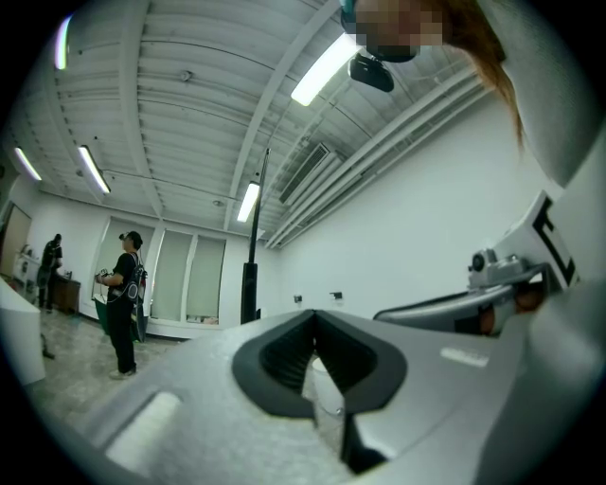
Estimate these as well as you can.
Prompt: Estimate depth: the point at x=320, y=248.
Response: Around 243.8 centimeters.

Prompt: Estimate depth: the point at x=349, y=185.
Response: Around 199.2 centimeters.

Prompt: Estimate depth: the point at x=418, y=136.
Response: Around 114.3 centimeters.

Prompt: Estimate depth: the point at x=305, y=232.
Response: Around 292.0 centimeters.

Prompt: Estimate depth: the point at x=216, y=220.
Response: Around 298.7 centimeters.

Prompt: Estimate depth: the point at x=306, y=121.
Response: Around 129.0 centimeters.

